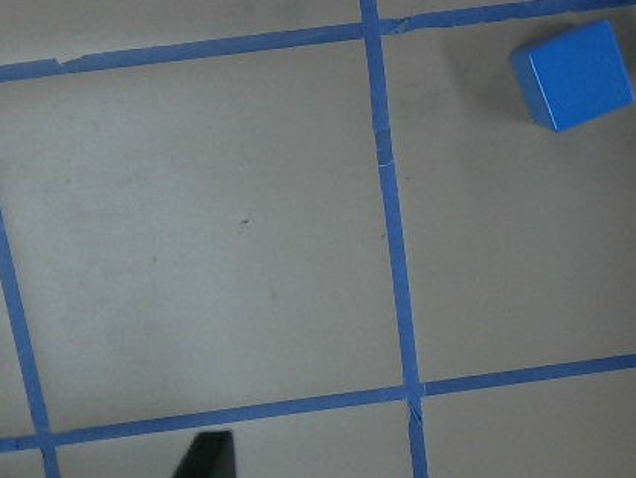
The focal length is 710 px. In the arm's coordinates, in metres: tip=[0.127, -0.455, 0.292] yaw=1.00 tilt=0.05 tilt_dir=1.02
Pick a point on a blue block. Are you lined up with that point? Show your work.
Blue block: pixel (571, 75)
Where the gripper would land: (389, 225)
Gap right in the picture ≈ 0.102 m
Gap up in the picture ≈ 0.091 m
Picture right, in the arm's axes = (cos(yaw), sin(yaw)) = (cos(1.00), sin(1.00)) = (0.540, 0.841)
Picture up, in the arm's axes = (-sin(yaw), cos(yaw)) = (-0.841, 0.540)
Move = gap right · picture right + gap up · picture up = 0.102 · (0.540, 0.841) + 0.091 · (-0.841, 0.540) = (-0.021, 0.135) m
Target = tip + move = (0.127, -0.455) + (-0.021, 0.135) = (0.106, -0.320) m
Distance to move = √((-0.021)² + 0.135²) = 0.137 m
Lined up (within 0.02 m)? 0.137 ≥ 0.02, so no
